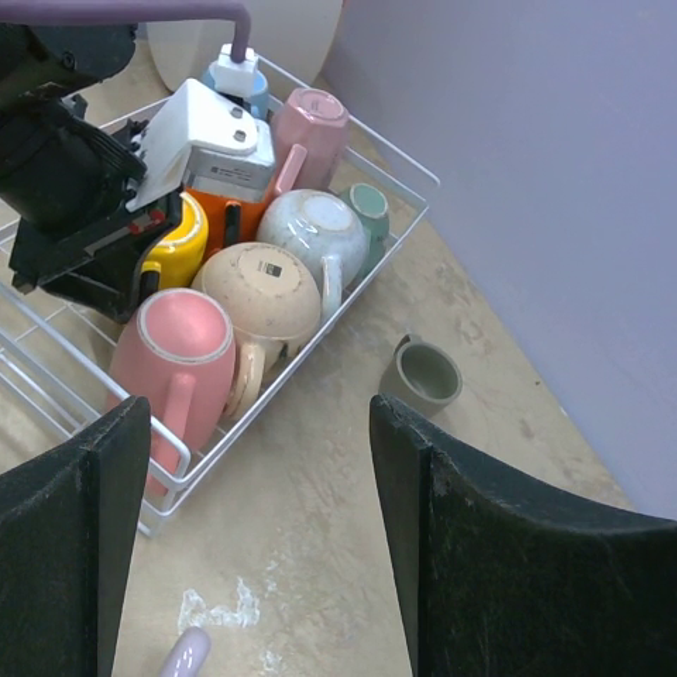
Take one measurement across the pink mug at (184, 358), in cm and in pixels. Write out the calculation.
True span ≈ 7.6 cm
Edges: (136, 313), (226, 398)
Apparent span = √((226 - 136)² + (398 - 313)²) = 124 px
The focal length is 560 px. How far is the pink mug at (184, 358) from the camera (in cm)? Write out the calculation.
Distance = focal length × true span / apparent span = 560 × 7.6 / 124 = 34.3 cm
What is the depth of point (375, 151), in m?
0.808
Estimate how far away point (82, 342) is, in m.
0.476
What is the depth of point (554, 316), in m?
0.611
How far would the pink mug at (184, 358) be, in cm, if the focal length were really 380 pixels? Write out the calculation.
Distance = focal length × true span / apparent span = 380 × 7.6 / 124 = 23.3 cm
